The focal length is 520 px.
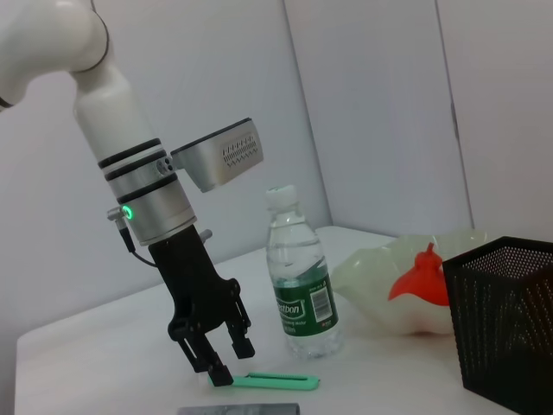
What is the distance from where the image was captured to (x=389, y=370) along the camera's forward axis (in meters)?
0.486

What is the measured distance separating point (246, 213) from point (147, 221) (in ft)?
1.863

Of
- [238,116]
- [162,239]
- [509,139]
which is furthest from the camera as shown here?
[238,116]

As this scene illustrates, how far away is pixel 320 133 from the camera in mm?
1023

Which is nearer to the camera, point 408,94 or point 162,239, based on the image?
point 162,239

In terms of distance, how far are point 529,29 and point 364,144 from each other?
0.368m

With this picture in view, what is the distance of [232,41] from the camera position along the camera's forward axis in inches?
38.03

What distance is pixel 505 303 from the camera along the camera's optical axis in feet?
1.199

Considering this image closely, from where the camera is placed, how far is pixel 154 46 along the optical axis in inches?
35.78

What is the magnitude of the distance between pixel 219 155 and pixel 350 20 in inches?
18.92

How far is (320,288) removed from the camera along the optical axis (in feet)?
1.716

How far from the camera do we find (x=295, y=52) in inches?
40.02

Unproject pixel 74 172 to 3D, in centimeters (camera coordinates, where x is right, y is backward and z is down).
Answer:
(-34.5, -87.4, -6.0)

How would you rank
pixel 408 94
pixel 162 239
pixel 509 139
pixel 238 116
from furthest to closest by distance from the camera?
pixel 238 116 → pixel 408 94 → pixel 509 139 → pixel 162 239

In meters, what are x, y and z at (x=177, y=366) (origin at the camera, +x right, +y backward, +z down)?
(-0.119, -0.595, 0.178)

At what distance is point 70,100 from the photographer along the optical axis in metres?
0.860

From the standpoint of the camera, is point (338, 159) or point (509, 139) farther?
point (338, 159)

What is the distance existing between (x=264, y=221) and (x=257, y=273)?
0.617 feet

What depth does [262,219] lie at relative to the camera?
1.032m

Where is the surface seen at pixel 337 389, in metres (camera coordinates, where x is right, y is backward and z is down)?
(0.049, -0.475, 0.163)

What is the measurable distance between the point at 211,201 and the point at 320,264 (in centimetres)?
49.6

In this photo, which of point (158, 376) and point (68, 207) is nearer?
point (158, 376)

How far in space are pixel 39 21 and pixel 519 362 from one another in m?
0.429
